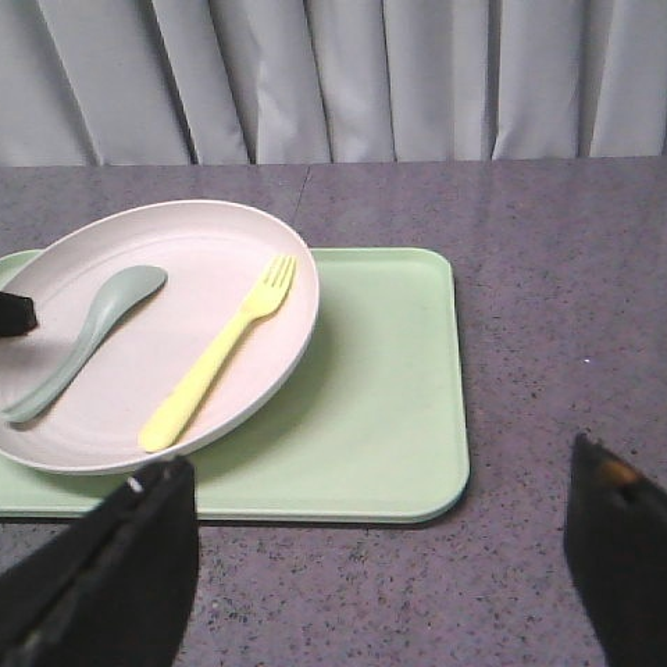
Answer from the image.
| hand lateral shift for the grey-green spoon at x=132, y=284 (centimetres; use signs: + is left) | 17.9 |
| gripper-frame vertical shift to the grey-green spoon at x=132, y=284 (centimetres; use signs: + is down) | 8.7 |
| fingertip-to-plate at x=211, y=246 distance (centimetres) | 43.9 |
